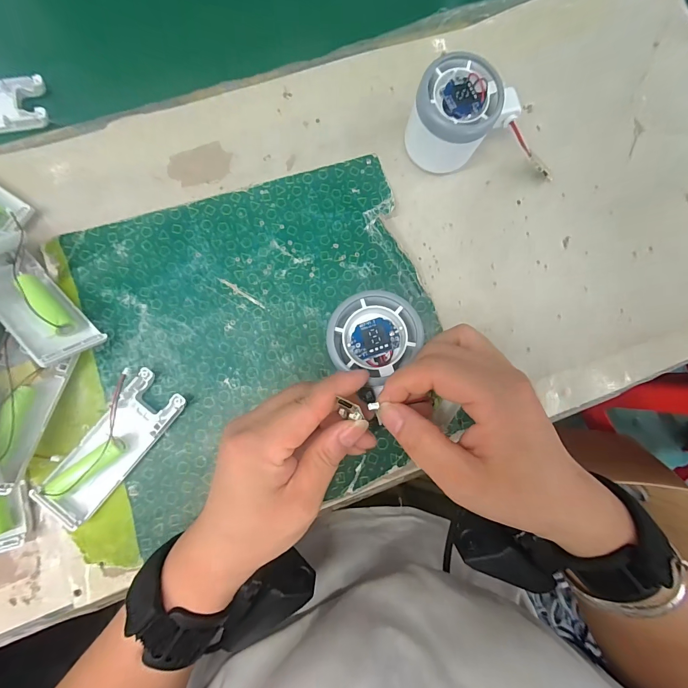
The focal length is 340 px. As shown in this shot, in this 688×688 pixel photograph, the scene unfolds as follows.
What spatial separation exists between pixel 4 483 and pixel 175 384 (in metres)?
0.11

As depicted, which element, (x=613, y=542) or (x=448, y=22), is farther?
(x=448, y=22)

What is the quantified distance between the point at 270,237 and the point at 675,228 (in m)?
0.34

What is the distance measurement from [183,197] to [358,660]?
12.29 inches

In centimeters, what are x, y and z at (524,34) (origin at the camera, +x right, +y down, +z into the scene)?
(15.8, -27.0, 29.4)

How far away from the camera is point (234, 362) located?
0.25 metres

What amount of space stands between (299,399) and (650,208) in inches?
13.35

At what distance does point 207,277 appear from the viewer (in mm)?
256

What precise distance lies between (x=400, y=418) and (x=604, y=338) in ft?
0.69

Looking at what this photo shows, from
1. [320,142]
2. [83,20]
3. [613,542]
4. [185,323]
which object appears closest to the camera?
[613,542]

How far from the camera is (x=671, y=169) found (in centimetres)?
29.3

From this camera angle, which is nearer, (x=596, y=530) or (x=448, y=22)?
(x=596, y=530)

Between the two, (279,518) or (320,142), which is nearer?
(279,518)

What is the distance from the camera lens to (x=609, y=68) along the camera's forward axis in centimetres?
30.6

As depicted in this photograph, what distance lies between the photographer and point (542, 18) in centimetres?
29.4

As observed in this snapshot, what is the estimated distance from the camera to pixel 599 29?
1.004 feet

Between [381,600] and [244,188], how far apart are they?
0.30m

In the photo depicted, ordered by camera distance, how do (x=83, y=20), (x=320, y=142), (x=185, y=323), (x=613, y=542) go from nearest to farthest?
(x=613, y=542), (x=185, y=323), (x=320, y=142), (x=83, y=20)

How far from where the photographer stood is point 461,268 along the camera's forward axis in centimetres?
26.8

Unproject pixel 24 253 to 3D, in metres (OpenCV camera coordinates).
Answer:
(-0.228, -0.065, 0.241)

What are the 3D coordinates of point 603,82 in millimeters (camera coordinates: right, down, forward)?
(234, -236, 305)

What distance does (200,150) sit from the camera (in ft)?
0.89

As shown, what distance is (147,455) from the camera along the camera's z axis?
237 mm
